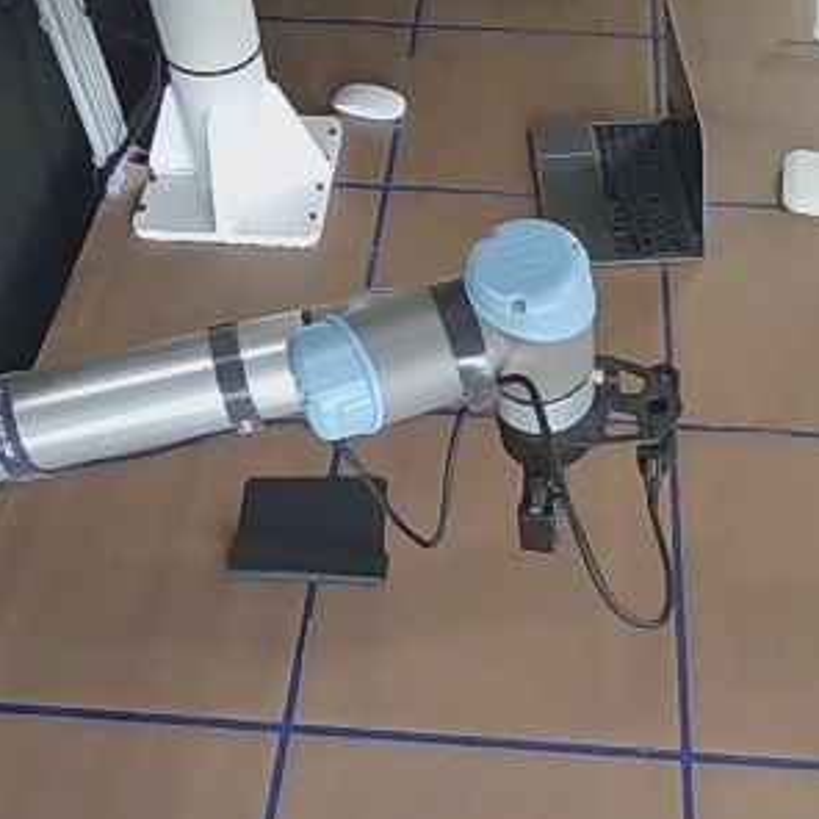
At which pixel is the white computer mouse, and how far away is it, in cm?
(369, 100), 156.5 cm
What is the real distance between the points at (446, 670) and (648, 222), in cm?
71.3
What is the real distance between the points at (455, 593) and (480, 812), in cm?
23.3
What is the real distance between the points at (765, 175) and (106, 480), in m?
1.007
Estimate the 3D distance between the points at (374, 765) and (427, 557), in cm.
23.4
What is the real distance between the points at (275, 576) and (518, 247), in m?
0.620
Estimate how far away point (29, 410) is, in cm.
72.1
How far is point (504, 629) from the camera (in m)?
1.085
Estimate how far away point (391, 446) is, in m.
1.224
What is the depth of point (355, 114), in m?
1.564
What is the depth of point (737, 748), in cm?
101.2
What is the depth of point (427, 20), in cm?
171.9
